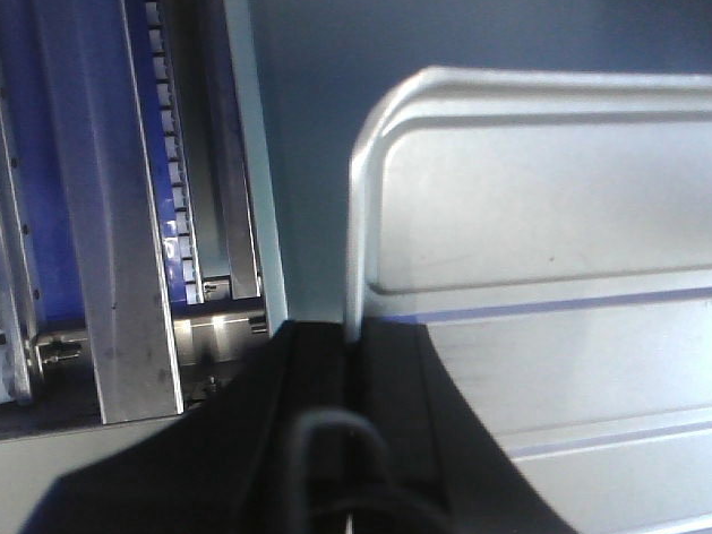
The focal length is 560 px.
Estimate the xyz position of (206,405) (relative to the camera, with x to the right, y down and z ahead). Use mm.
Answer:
(-22, 20, 82)

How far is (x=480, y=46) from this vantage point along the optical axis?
0.29 meters

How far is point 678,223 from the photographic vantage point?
15.6 cm

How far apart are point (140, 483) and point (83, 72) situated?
0.25 m

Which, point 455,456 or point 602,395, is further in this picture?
point 602,395

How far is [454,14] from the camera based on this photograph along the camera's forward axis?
0.28 meters

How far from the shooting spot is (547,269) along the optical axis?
0.15 m

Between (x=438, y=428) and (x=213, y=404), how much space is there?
0.03 metres

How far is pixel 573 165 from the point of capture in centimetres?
14.2

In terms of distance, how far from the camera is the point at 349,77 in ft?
0.91

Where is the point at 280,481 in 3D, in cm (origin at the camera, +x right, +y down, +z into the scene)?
(-0.9, 2.7, 7.1)

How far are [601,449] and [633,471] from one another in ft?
0.06

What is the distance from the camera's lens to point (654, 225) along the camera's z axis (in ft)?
0.51

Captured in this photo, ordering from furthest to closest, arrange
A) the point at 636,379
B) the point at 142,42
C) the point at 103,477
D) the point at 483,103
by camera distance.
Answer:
1. the point at 142,42
2. the point at 636,379
3. the point at 483,103
4. the point at 103,477

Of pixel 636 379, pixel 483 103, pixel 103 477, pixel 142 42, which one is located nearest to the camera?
pixel 103 477

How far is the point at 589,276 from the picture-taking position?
0.16m

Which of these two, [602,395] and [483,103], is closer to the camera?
[483,103]

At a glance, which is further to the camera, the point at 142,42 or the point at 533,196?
the point at 142,42

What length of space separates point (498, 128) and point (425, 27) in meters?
0.17

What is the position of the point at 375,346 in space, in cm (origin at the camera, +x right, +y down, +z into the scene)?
(0.3, 1.4, 10.1)

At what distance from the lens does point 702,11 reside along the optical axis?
299 millimetres

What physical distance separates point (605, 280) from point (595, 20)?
0.20m

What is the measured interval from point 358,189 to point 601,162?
66 millimetres
